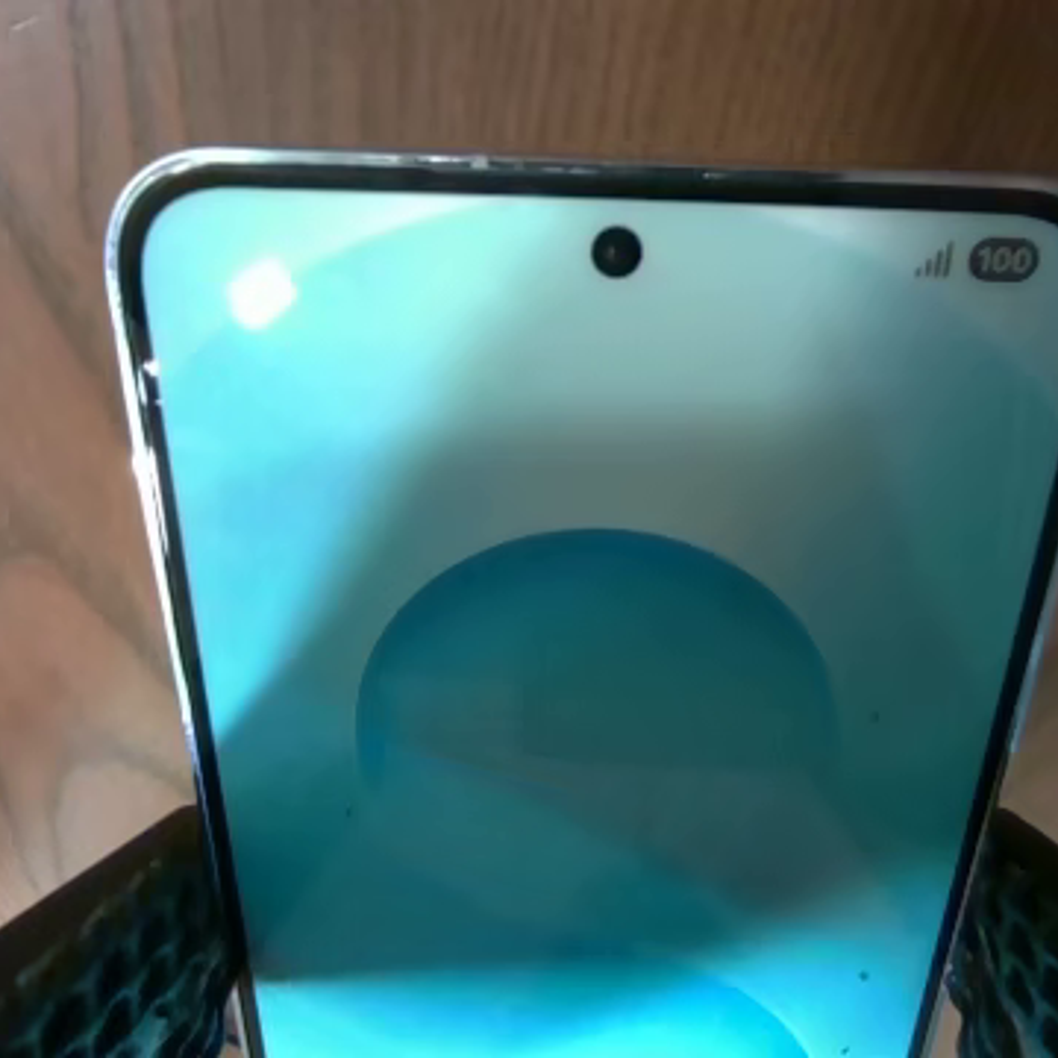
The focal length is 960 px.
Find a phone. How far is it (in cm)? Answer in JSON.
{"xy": [615, 436], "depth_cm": 7.0}
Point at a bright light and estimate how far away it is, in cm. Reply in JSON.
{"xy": [263, 292], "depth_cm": 6.6}
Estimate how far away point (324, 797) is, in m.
0.083
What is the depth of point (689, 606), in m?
0.075
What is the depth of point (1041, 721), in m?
0.293
